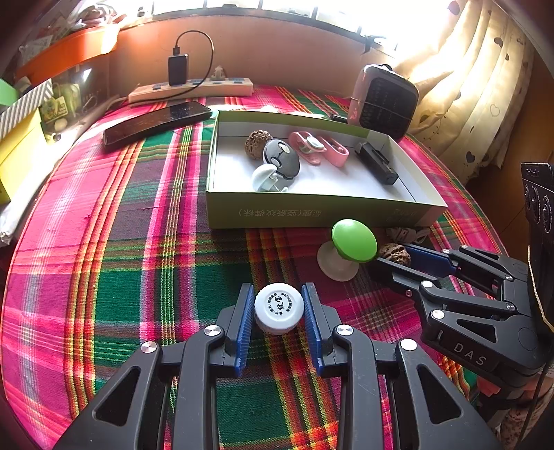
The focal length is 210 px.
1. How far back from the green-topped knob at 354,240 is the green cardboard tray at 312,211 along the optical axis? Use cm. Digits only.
2.1
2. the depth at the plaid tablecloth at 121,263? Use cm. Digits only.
12.1
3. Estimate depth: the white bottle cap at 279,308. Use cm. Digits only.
10.6
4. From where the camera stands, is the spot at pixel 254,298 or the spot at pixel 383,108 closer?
spot at pixel 254,298
